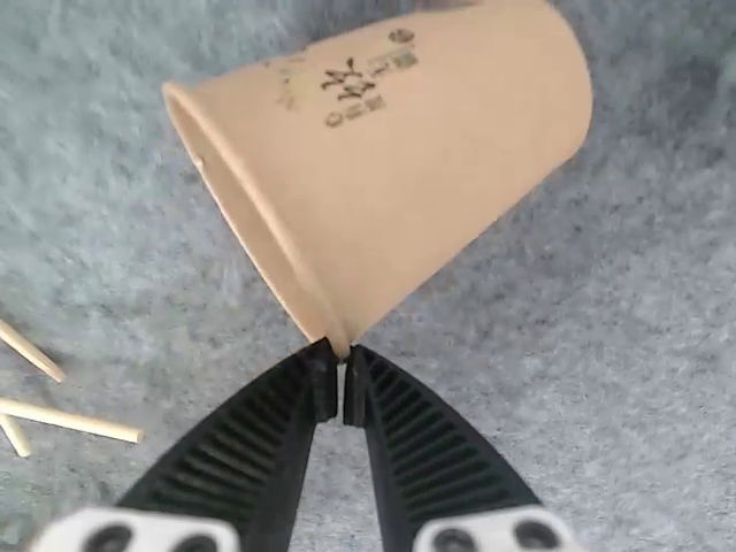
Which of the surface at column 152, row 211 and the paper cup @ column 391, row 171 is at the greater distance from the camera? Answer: surface at column 152, row 211
